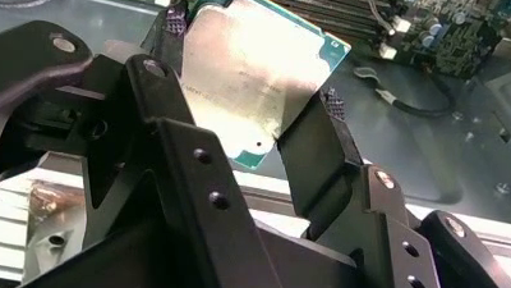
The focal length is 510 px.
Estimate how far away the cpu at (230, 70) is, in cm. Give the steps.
Physical size ≈ 4.1 cm
Opposite edges: (183, 44), (301, 109)
Apparent size = sqrt((301 - 183)^2 + (109 - 44)^2) = 135 px
Distance = focal length * physical size / apparent size = 510 * 4.1 / 135 = 15.5 cm
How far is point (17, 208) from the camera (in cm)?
46.9
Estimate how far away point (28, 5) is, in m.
0.29
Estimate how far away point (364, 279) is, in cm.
9.0
